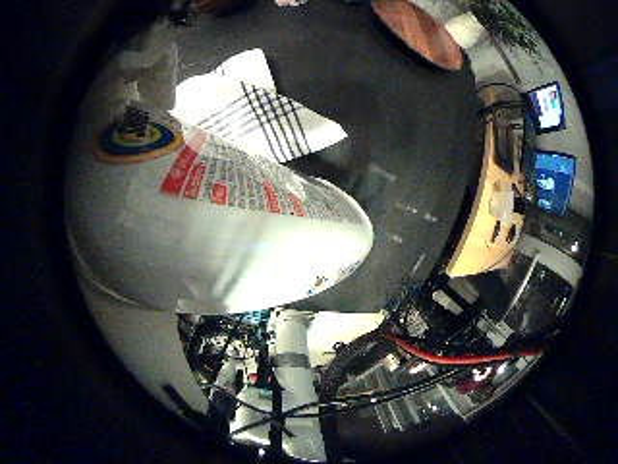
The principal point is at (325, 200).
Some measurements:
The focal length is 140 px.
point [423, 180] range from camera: 25.1 cm
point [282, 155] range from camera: 19.0 cm
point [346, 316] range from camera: 38.7 cm
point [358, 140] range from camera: 21.8 cm
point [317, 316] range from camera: 37.3 cm
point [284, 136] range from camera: 17.9 cm
